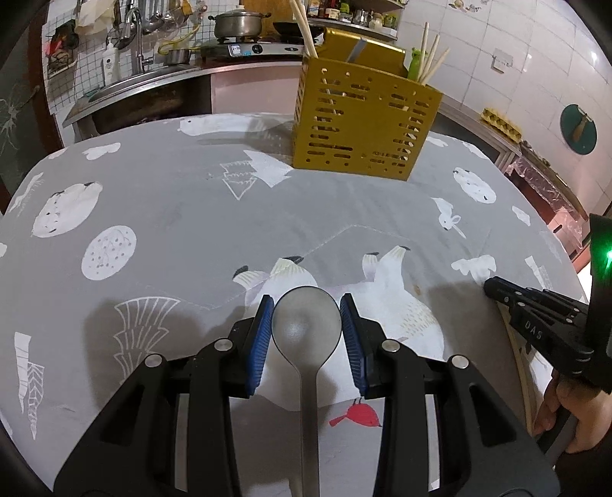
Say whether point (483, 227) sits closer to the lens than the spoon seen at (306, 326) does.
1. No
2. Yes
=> 1.
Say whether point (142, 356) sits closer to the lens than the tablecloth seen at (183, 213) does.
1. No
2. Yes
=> 2.
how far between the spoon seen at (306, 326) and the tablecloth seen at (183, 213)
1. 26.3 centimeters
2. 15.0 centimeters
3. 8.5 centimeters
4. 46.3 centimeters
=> 2.
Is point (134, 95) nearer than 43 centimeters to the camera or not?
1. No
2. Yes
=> 1.
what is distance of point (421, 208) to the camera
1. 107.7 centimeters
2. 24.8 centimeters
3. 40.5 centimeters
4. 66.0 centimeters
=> 2.
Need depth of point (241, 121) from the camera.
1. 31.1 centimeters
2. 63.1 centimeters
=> 1.
